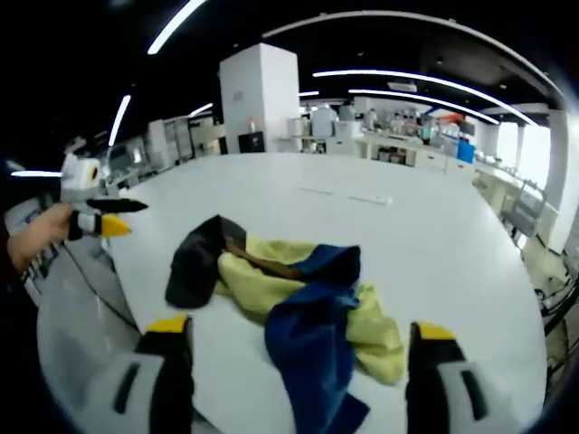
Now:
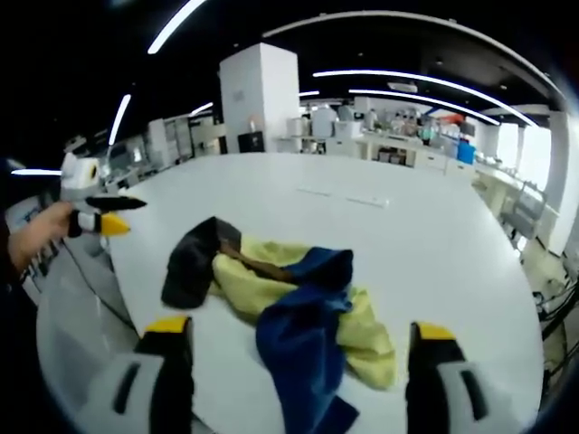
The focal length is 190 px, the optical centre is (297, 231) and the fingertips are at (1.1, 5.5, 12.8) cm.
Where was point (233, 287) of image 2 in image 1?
[240, 285]
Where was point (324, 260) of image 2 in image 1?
[331, 256]
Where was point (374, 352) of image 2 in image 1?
[384, 347]
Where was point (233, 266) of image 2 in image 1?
[239, 264]
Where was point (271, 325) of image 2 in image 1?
[281, 323]
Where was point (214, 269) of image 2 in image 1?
[220, 268]
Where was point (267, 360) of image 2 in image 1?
[276, 358]
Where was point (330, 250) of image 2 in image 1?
[337, 247]
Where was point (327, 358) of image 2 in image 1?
[338, 354]
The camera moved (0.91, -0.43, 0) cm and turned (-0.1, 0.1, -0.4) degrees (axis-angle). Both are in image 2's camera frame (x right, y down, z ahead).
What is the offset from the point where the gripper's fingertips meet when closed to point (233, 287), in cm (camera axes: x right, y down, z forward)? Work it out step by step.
Match in image 1: (240, 285)
Lens distortion: small
Without the rotation = (240, 285) rotated by (0.1, -0.1, 0.4) degrees = (239, 284)
Parallax in x = 239 - 233 = 6 px, too small to triangulate
Depth by eye ≈ 24.0 cm
Right of the camera ≈ -8.7 cm
Down from the camera ≈ 7.5 cm
From the fingertips = (right, down, depth) - fingertips = (-8.7, 7.5, 24.0) - (1.1, 5.5, 12.8) = (-9.8, 2.0, 11.2) cm
Between the fingers? no
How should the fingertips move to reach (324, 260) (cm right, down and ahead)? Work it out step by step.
Match in image 1: (331, 256)
Lens distortion: small
Without the rotation = (331, 256) rotated by (0.1, -0.1, 0.4) degrees = (330, 256)
Parallax in x = 330 - 324 = 6 px, too small to triangulate
Depth by eye ≈ 24.0 cm
Right of the camera = (x - centre x) × depth / focal length = (324 - 297) × 24.0 / 190 = 3.4 cm
Down from the camera = (y - centre y) × depth / focal length = (260 - 231) × 24.0 / 190 = 3.7 cm
From the fingertips = (right, down, depth) - fingertips = (3.4, 3.7, 24.0) - (1.1, 5.5, 12.8) = (2.3, -1.8, 11.2) cm
Between the fingers? no
